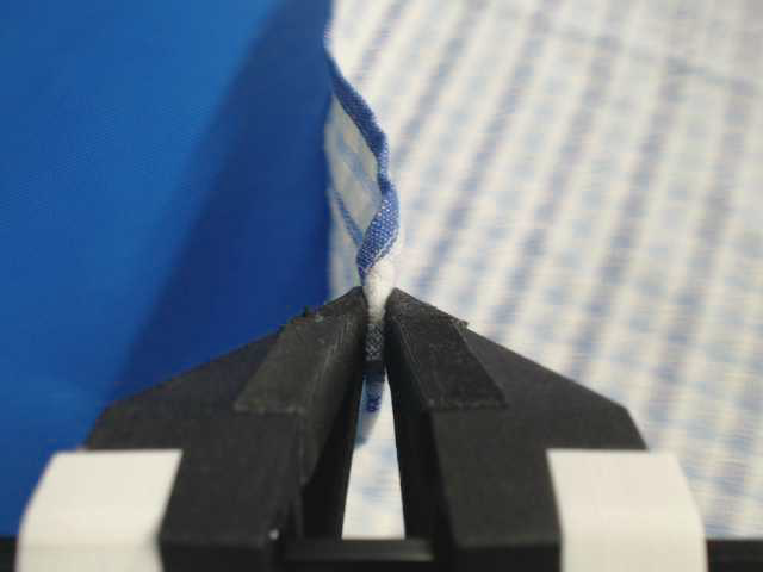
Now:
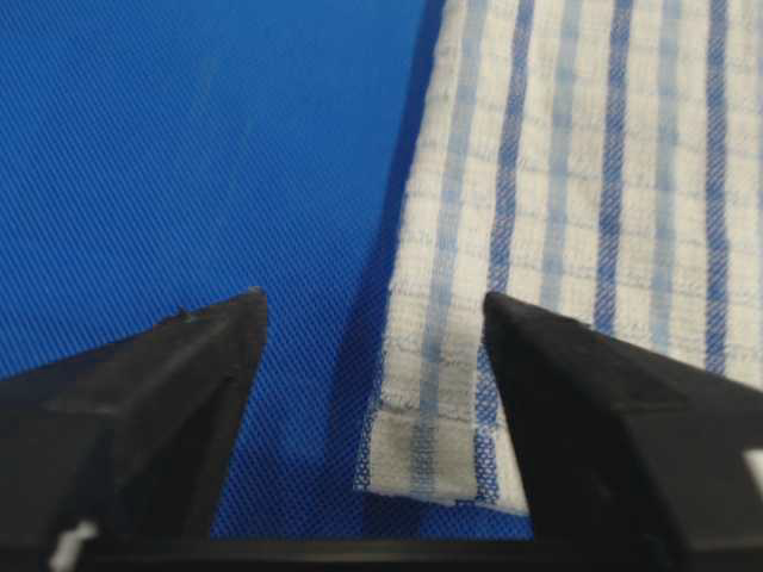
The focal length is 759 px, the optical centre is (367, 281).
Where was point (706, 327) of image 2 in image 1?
out of view
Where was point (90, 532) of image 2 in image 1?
on the gripper
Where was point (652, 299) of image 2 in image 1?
out of view
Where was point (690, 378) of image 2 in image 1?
on the gripper
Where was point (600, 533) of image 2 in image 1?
on the gripper
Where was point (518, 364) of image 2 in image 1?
on the gripper
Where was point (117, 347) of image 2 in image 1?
on the gripper
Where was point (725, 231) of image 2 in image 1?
out of view
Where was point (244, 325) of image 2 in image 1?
on the gripper
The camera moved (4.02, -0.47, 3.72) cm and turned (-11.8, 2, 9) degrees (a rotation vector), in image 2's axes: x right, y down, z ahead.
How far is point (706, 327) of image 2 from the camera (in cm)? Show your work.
Match in image 1: out of view, so can't triangulate
Estimated depth: about 18.0 cm
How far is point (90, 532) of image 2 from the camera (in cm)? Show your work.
Match in image 1: it moves with the camera, so can't triangulate
Estimated depth: about 8.7 cm
